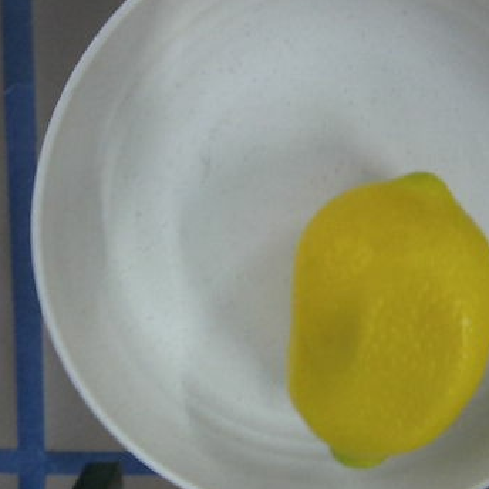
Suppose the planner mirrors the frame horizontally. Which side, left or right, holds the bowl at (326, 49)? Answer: Left
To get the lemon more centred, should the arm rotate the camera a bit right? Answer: Yes
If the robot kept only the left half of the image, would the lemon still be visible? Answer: No
